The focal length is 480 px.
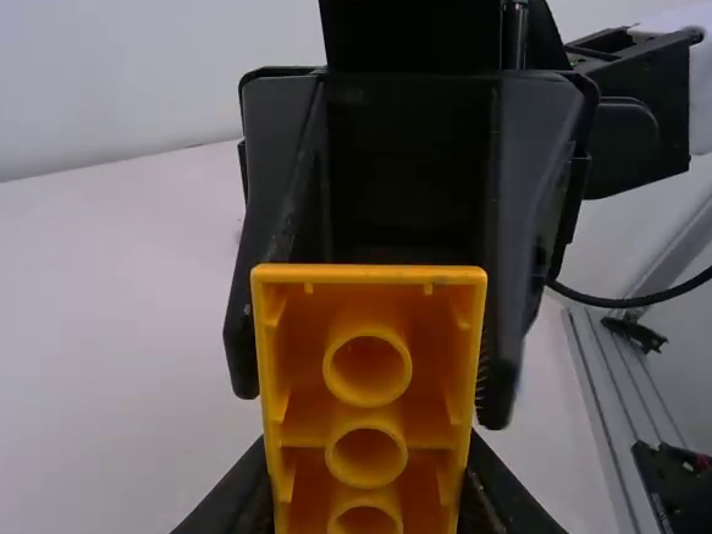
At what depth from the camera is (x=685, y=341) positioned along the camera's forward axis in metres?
0.753

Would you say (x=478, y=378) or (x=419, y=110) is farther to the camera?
(x=419, y=110)

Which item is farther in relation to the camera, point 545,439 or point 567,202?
point 545,439

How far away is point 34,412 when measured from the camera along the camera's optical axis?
11.10 inches

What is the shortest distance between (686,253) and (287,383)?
871mm

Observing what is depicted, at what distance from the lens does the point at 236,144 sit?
840 mm

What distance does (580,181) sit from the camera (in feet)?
0.468

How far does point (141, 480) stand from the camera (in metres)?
0.276

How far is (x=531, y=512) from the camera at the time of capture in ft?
0.196

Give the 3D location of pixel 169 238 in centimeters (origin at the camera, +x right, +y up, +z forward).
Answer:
(-19.5, 2.9, 50.1)

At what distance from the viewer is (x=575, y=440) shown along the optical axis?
0.532m

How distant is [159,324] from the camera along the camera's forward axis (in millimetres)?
390

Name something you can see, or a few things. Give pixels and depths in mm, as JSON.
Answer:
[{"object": "hollow yellow-orange plastic block", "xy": [370, 406], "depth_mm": 69}]

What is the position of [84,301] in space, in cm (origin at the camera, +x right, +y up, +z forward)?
(-21.3, -2.7, 37.4)

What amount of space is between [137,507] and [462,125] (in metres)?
0.267

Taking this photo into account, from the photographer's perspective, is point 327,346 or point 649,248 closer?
point 327,346

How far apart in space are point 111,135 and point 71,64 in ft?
0.362
